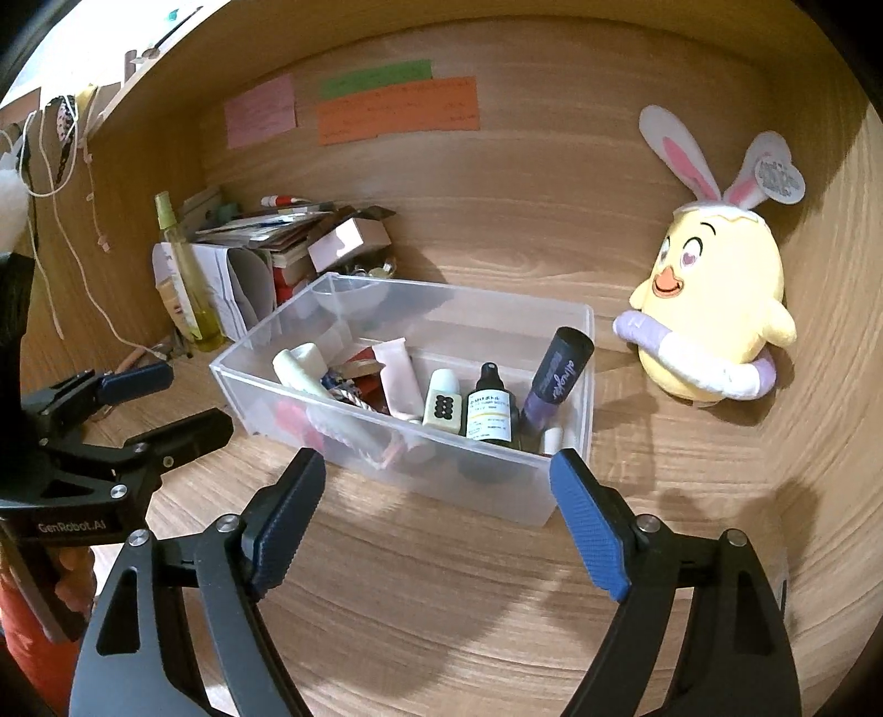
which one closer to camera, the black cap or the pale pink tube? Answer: the black cap
